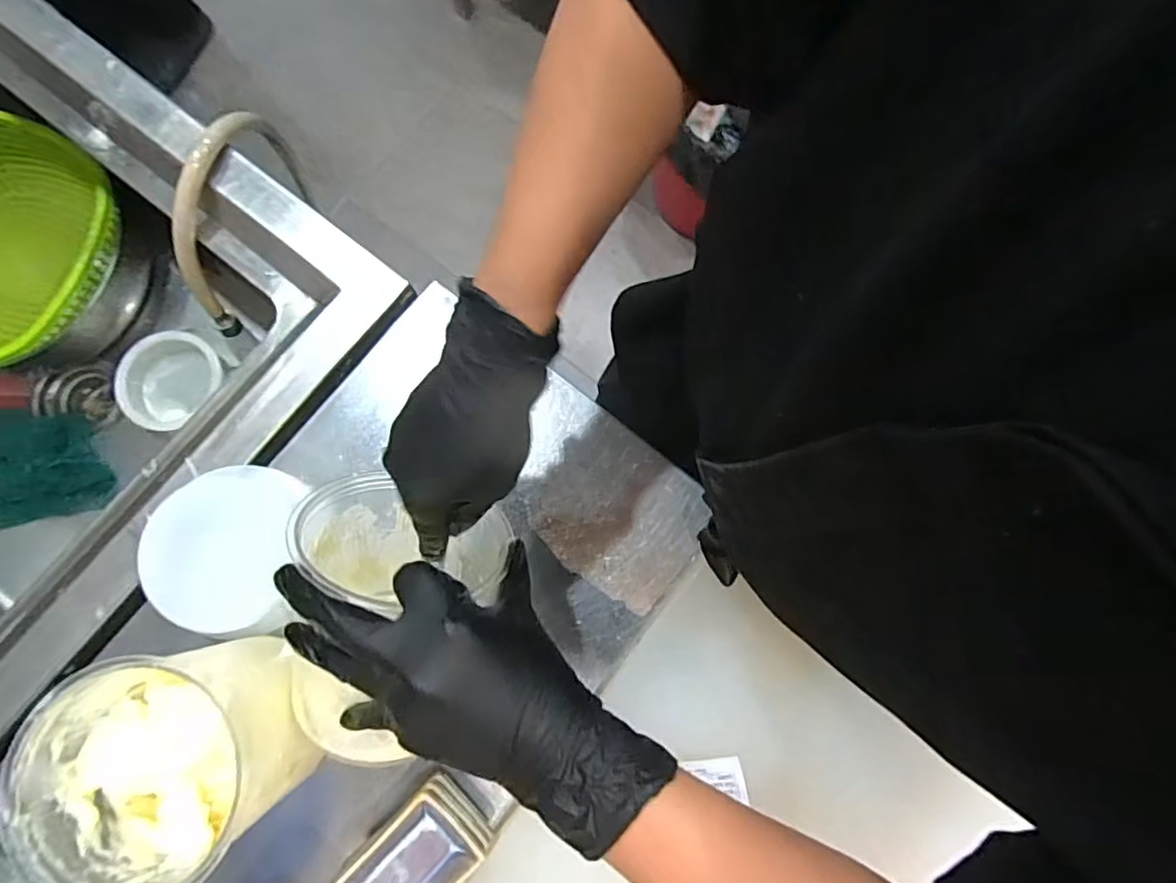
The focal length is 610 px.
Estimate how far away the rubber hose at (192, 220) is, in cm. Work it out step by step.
Edge pixels: (278, 133), (190, 293)
True span ≈ 17.2 cm
Span in pixels = √((278 - 190)² + (293 - 133)²) = 183 px
Depth = focal length · true span / span in pixels = 610 · 17.2 / 183 = 57.3 cm
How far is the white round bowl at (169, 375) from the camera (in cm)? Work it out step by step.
Edge pixels: (202, 337), (126, 417)
True span ≈ 14.3 cm
Span in pixels = √((202 - 126)² + (417 - 337)²) = 110 px
Depth = focal length · true span / span in pixels = 610 · 14.3 / 110 = 79.3 cm
